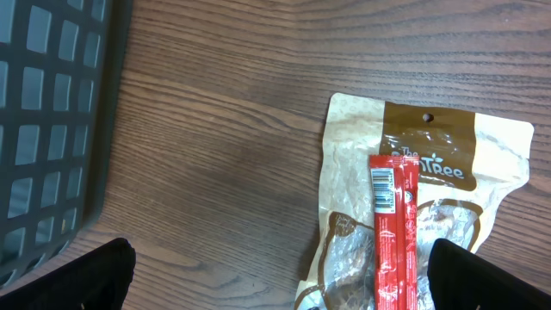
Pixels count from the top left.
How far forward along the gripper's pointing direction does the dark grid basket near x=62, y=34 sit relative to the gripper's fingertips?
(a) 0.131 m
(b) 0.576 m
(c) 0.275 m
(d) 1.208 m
a
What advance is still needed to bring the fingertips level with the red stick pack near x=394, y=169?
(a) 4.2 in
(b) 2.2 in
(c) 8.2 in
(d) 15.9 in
a
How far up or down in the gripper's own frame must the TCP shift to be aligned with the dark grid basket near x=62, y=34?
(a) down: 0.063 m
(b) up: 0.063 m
b
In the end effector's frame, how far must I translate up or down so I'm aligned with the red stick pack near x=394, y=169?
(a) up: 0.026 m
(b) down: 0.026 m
b
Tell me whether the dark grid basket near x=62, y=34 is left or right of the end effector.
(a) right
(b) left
b
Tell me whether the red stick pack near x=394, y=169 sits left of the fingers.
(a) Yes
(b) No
b
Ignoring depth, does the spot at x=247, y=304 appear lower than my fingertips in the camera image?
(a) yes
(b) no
a
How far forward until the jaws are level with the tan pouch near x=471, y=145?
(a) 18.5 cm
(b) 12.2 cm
b
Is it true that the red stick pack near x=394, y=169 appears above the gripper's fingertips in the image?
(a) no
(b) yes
b
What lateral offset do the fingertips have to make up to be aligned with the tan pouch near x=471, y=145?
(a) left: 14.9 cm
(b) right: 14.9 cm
b
